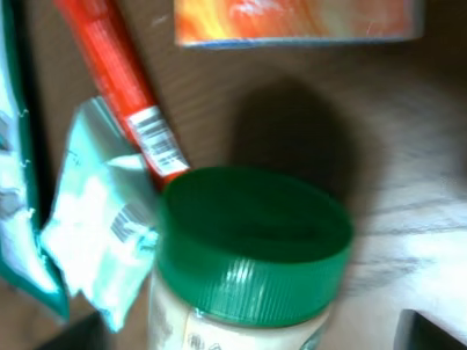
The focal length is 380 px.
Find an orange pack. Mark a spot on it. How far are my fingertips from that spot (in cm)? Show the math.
Where the fingertips would meet: pixel (250, 344), depth ≈ 9.5 cm
Orange pack: pixel (223, 23), depth ≈ 11.4 cm
Forward = object depth - fingertip depth = 11.4 - 9.5 = 1.9 cm
Right of the fingertips ≈ -0.8 cm
Down from the fingertips ≈ -9.0 cm
Distance = √(forward² + right² + down²) = √(1.9² + (-0.8)² + (-9.0)²) = 9.2 cm
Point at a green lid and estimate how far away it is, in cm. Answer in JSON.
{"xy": [256, 231], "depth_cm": 10.0}
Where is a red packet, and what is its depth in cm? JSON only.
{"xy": [147, 122], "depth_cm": 17.6}
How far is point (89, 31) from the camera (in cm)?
16.8
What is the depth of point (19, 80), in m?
0.212
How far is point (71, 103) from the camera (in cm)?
21.3
